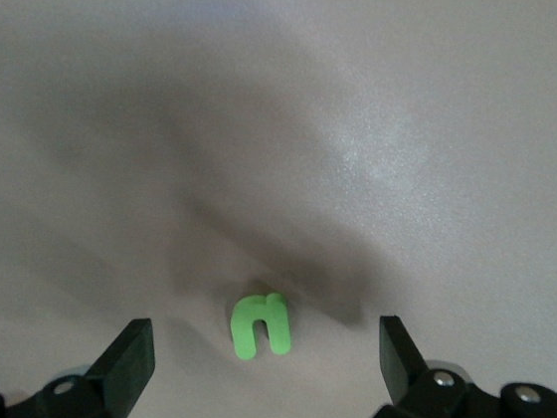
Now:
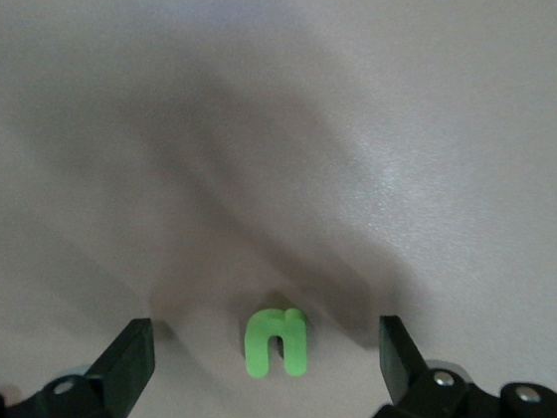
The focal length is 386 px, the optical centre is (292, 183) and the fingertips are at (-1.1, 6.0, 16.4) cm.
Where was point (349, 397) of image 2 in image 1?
[335, 369]
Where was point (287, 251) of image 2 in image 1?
[265, 239]
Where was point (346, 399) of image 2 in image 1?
[332, 371]
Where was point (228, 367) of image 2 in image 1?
[217, 350]
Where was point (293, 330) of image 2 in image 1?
[275, 313]
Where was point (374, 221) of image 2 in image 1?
[346, 207]
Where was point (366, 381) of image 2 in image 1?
[349, 352]
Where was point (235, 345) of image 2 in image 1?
[223, 332]
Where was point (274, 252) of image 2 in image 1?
[253, 239]
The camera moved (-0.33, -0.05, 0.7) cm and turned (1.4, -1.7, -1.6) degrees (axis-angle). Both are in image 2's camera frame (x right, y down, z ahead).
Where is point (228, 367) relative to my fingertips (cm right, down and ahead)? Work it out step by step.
In image 1: (217, 350)
Lens distortion: small
Corrected for the turn = (217, 350) rotated by (-1.4, 1.7, 1.6) degrees = (223, 358)
Shift in y = 358 - 367 = -9 px, too small to triangulate
Depth by eye ≈ 15.2 cm
Right of the camera = (x - centre x) · depth / focal length = (228 - 292) · 15.2 / 386 = -2.5 cm
Down from the camera = (y - centre y) · depth / focal length = (367 - 183) · 15.2 / 386 = 7.2 cm
From the fingertips = (right, down, depth) - fingertips = (-2.5, 7.2, 15.2) - (-1.1, 6.0, 16.4) = (-1.4, 1.2, -1.2) cm
Would the fingertips close on that exact spot? maybe
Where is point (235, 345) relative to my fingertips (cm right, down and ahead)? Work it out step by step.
In image 1: (223, 332)
Lens distortion: small
Corrected for the turn = (223, 332) rotated by (-1.4, 1.7, 1.6) degrees = (230, 340)
Shift in x = 230 - 235 = -5 px, too small to triangulate
Depth by eye ≈ 15.1 cm
Right of the camera = (x - centre x) · depth / focal length = (235 - 292) · 15.1 / 386 = -2.2 cm
Down from the camera = (y - centre y) · depth / focal length = (345 - 183) · 15.1 / 386 = 6.3 cm
From the fingertips = (right, down, depth) - fingertips = (-2.2, 6.3, 15.1) - (-1.1, 6.0, 16.4) = (-1.1, 0.3, -1.3) cm
Would the fingertips close on that exact spot? yes
